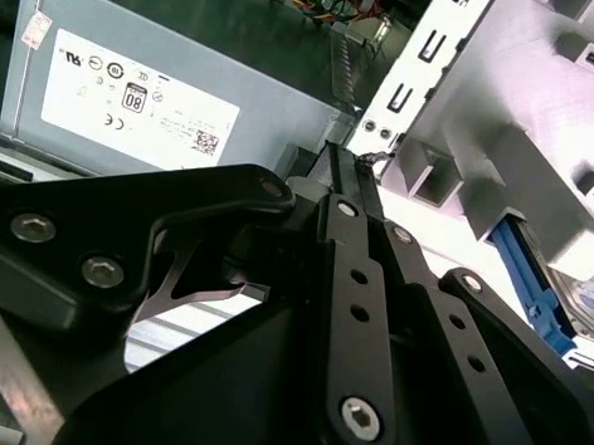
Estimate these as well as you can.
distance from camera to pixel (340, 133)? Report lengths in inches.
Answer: 8.3 inches.
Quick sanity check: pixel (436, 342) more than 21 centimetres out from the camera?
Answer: No.
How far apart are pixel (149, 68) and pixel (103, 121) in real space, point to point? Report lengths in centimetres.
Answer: 3.3 centimetres.
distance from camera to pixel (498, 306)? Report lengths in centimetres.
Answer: 11.3 centimetres.
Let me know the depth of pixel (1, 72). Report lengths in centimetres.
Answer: 30.1 centimetres.
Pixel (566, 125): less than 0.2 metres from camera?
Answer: No.
